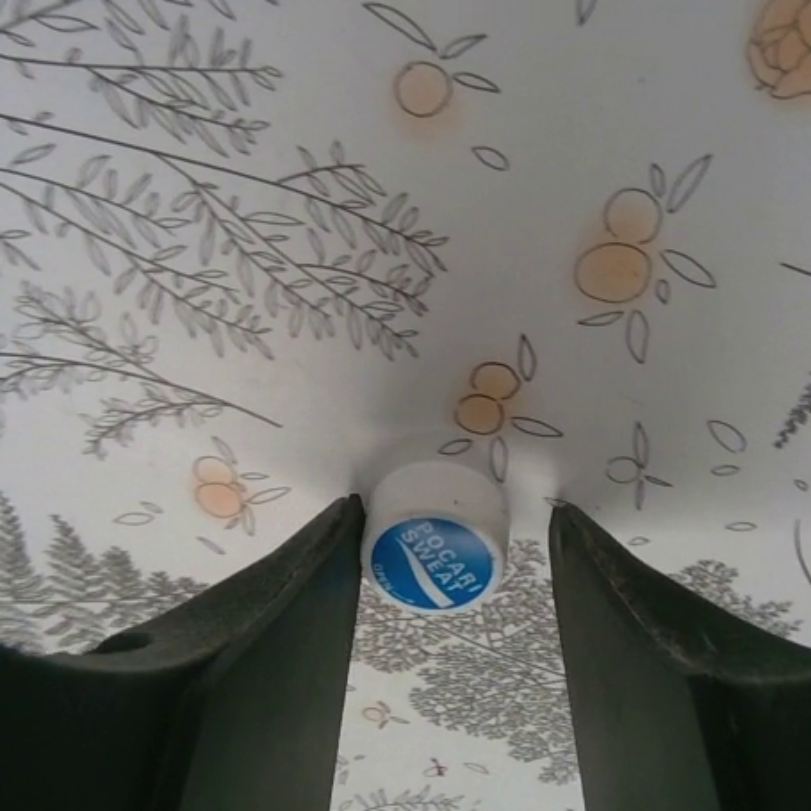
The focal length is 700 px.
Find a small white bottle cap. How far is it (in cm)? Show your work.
Location: (434, 551)
Opposite edges: (427, 611), (444, 462)
Apparent size = sqrt((444 - 427)**2 + (611 - 462)**2) = 150 px
Real size ~ 3.0 cm
Depth = focal length * real size / apparent size = 700 * 3.0 / 150 = 14.0 cm
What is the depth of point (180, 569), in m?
0.165
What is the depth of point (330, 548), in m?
0.114
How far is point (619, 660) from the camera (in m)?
0.084
